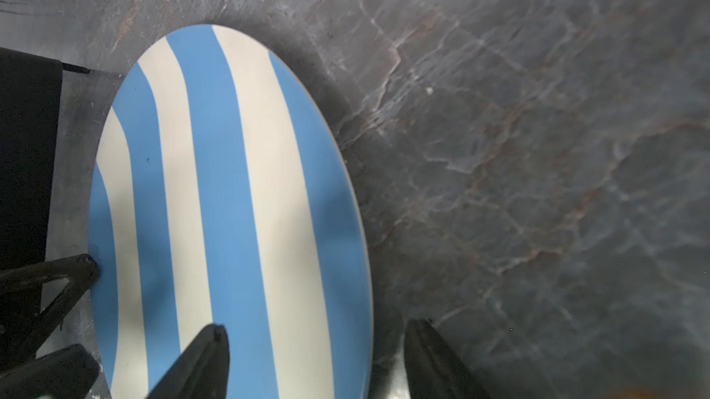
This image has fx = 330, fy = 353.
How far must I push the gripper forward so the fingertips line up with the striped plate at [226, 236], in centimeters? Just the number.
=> 4.6
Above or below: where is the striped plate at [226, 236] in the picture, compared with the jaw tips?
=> above
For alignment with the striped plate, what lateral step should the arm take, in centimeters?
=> 3.5 left
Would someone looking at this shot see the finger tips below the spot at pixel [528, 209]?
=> yes
